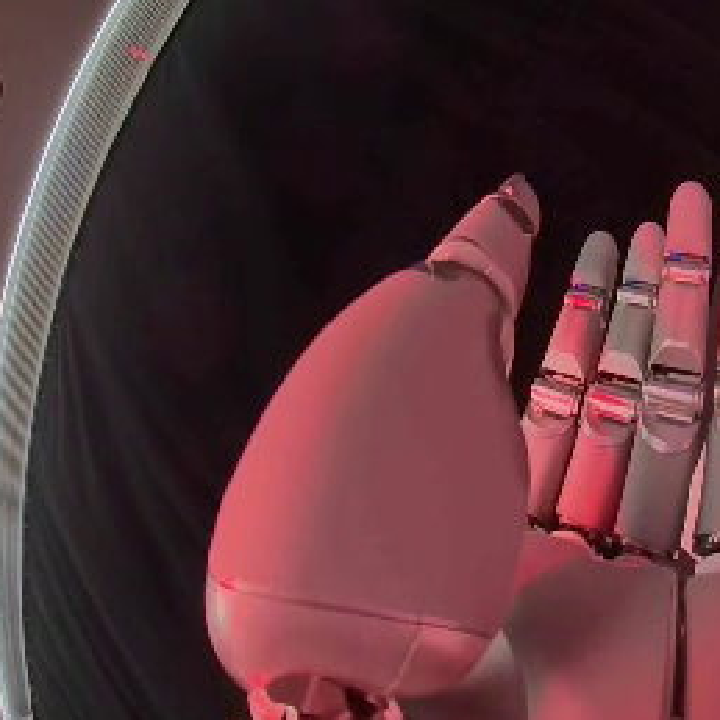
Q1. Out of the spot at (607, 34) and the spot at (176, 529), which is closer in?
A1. the spot at (607, 34)

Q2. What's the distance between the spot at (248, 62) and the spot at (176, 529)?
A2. 859 mm

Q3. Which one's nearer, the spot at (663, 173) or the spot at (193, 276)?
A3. the spot at (663, 173)

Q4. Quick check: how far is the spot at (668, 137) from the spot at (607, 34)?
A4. 209 mm

